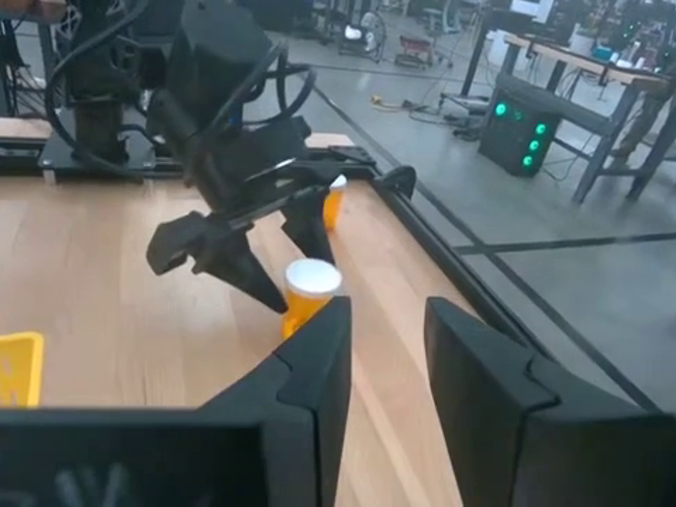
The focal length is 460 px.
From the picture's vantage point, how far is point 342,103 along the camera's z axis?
4.16m

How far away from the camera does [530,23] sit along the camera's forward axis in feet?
11.47

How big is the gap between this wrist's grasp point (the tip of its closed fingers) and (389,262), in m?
0.41

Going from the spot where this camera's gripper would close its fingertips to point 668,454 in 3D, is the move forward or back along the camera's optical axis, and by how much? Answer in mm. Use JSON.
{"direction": "back", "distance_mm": 72}

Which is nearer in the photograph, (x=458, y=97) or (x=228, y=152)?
(x=228, y=152)

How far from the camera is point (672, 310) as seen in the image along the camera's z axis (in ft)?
7.31

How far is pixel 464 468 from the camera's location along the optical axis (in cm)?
8.3

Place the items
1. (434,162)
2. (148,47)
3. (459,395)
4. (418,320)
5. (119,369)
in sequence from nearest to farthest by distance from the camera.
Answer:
1. (459,395)
2. (119,369)
3. (148,47)
4. (418,320)
5. (434,162)

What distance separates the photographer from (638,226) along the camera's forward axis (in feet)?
9.95

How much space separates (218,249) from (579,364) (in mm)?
1829

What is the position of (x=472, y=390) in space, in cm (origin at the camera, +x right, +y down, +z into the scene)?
(2.3, 2.3, 7.7)

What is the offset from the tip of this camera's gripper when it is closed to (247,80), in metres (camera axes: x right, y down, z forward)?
(-0.073, -0.134, 0.198)

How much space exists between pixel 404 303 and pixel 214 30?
29.1 centimetres

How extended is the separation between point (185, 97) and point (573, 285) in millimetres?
2344

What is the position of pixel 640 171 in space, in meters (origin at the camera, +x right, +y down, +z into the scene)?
(2.323, -0.633, 3.450)

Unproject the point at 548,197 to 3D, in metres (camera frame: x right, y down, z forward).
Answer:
(1.473, -0.389, 3.165)

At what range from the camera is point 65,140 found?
0.52 m

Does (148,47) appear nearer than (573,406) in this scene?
No

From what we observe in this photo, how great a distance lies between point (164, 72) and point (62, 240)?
0.20 meters

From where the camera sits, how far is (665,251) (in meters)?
2.77

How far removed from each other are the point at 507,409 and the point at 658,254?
10.813ft

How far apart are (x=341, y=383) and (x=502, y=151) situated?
3764 mm

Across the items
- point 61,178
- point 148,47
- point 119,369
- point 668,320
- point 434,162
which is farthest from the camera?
point 434,162

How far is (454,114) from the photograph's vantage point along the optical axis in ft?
13.81

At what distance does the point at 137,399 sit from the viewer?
31.5 cm

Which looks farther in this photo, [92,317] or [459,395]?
[92,317]

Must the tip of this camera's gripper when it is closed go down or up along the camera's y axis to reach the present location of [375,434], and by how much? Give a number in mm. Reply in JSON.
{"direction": "down", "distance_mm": 110}
